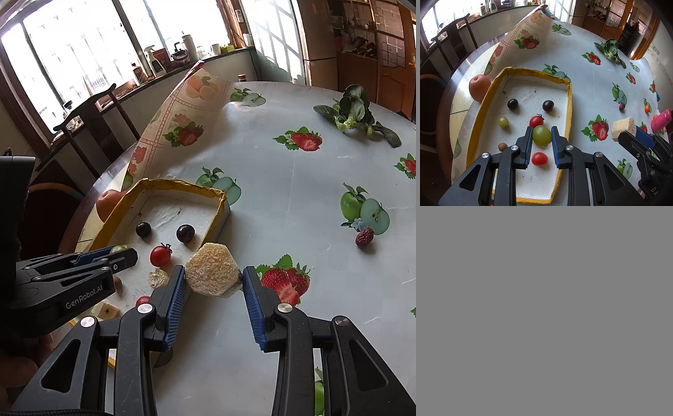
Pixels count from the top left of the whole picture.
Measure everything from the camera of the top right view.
Depth difference? pixel x=523, y=34 vs. the tray at x=569, y=101.
7.1cm.
Give the depth of the grape at x=542, y=135 relative to the camera.
11.0cm.
Which is nearer to the camera, would you say: pixel x=491, y=46 or pixel x=618, y=139?
Pixel x=618, y=139.
